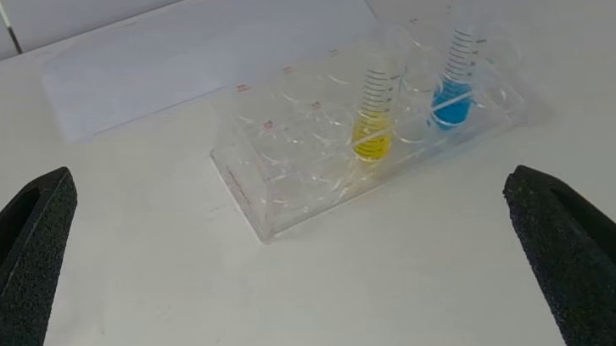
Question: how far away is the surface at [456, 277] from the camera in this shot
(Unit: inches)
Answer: 15.7

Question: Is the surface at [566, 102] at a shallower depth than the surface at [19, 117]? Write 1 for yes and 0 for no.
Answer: 0

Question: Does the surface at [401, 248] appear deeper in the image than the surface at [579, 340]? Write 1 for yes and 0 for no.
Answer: 1

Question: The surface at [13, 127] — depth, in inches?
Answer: 16.6

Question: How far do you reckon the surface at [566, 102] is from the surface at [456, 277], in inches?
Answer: 8.2

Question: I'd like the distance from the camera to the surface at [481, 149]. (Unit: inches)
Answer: 18.3

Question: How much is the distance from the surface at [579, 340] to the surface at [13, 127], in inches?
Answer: 17.2

